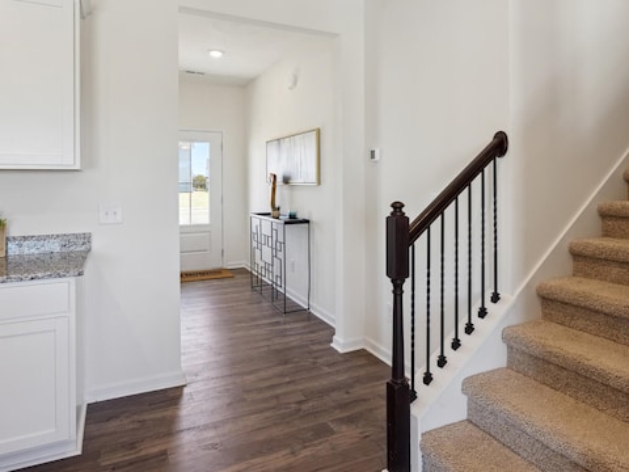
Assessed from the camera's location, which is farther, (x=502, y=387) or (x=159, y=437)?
(x=159, y=437)

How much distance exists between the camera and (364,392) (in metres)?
2.91

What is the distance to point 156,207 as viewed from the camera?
2984 mm

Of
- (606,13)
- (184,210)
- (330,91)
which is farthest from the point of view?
(184,210)

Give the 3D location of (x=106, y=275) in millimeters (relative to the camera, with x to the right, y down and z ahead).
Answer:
(-1250, 241, 2886)

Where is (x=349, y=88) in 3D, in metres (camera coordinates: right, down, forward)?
(0.26, -1.11, 3.52)

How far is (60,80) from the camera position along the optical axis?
2452 millimetres

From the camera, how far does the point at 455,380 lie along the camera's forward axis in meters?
2.05

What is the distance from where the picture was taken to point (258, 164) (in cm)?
657

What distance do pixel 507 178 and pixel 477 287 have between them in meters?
0.65

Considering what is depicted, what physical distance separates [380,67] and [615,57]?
1513mm

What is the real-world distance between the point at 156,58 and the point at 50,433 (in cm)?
214

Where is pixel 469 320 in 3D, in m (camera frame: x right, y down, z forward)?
(0.75, 0.41, 2.23)

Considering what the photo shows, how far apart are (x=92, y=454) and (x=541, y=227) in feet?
8.12

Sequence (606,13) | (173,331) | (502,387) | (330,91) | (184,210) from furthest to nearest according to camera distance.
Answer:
(184,210) → (330,91) → (173,331) → (606,13) → (502,387)

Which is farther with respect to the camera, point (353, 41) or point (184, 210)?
point (184, 210)

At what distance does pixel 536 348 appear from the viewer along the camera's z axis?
2.00m

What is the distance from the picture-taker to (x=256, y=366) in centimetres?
337

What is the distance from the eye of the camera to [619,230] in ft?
8.01

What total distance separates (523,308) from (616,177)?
3.37 ft

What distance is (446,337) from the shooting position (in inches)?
110

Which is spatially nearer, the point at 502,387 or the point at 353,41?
the point at 502,387

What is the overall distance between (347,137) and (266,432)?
212cm
